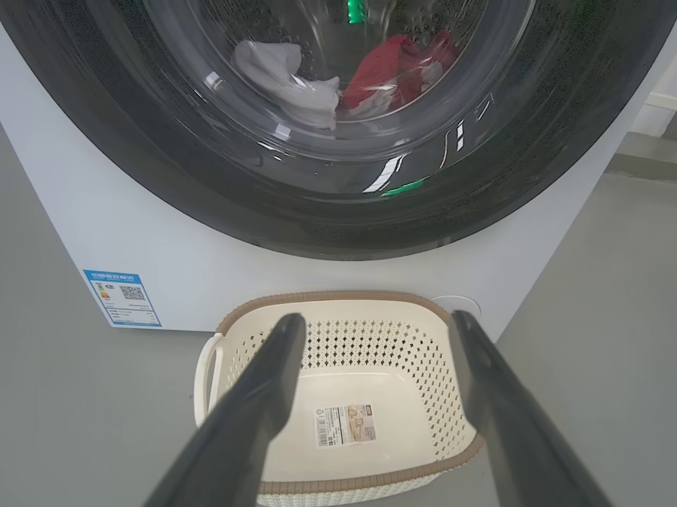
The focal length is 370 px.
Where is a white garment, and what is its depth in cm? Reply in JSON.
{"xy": [266, 61], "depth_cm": 37.2}
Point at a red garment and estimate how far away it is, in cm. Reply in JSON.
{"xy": [394, 62], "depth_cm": 39.5}
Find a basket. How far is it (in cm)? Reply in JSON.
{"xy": [377, 432], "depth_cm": 49.6}
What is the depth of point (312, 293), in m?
0.466
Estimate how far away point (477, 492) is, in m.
0.466
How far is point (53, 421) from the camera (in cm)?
44.6
